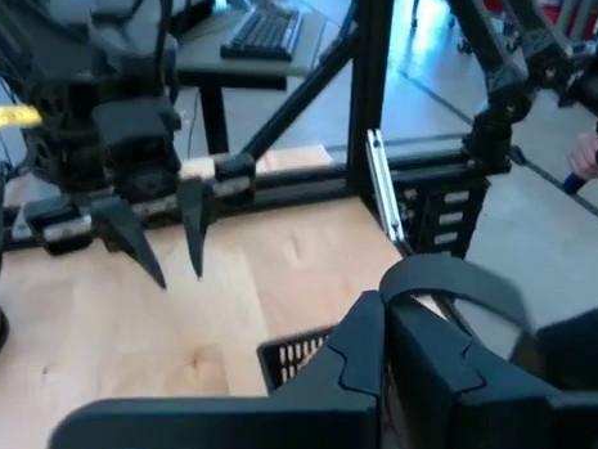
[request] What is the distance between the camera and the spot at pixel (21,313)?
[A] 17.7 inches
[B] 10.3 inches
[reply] A
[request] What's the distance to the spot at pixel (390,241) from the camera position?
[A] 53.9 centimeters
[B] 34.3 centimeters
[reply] A
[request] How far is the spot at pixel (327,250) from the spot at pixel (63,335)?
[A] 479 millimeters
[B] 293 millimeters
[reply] B
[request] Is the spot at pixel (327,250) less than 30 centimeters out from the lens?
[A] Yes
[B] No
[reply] B
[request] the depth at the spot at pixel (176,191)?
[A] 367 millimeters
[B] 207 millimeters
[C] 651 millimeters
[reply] A
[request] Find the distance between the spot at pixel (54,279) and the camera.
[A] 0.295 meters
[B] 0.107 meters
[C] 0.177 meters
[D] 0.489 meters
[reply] D
